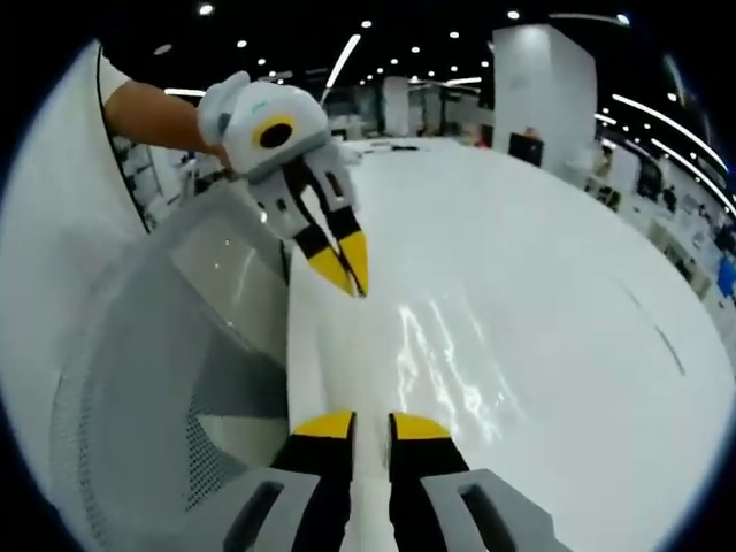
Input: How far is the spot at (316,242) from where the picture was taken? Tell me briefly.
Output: 185 mm from the camera.
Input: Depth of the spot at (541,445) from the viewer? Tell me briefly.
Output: About 141 mm from the camera.
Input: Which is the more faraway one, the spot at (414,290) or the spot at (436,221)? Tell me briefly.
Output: It's the spot at (436,221).
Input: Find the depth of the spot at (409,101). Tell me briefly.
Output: The camera is 3478 mm from the spot at (409,101).
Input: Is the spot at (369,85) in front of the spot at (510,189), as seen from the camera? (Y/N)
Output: N
